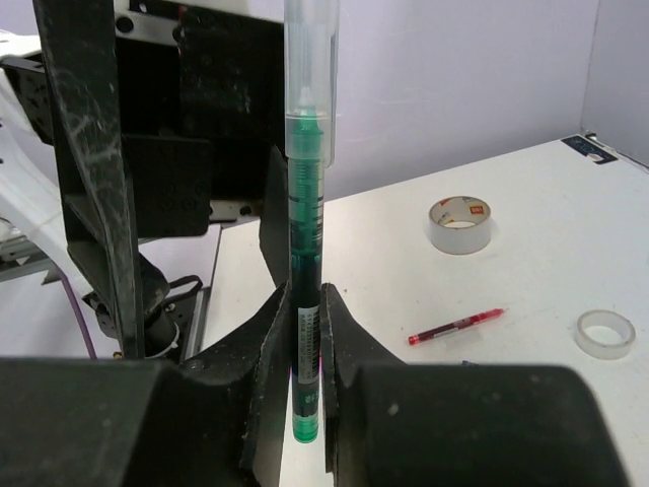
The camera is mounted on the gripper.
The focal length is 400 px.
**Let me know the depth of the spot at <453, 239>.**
around 549 millimeters

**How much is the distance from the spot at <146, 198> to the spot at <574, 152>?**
around 741 millimeters

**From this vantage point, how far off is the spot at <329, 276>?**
around 591 millimeters

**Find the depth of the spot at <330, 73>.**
around 94 millimeters

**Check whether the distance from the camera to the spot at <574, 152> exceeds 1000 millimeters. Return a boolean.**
false

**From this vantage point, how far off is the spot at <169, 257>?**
around 737 millimeters

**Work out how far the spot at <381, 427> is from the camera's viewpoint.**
around 31 millimeters

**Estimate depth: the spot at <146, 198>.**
around 179 millimeters

